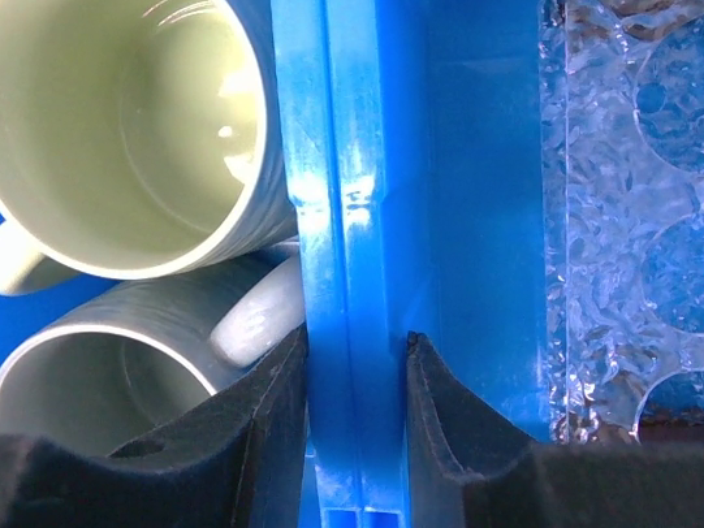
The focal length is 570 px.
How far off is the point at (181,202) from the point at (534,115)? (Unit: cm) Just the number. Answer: 14.7
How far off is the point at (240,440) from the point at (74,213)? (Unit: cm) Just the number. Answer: 13.6
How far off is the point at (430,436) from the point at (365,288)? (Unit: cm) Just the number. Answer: 5.2
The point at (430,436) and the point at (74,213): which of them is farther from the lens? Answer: point at (74,213)
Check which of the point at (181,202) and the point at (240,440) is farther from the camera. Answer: point at (181,202)
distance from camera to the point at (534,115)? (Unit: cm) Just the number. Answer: 21.3
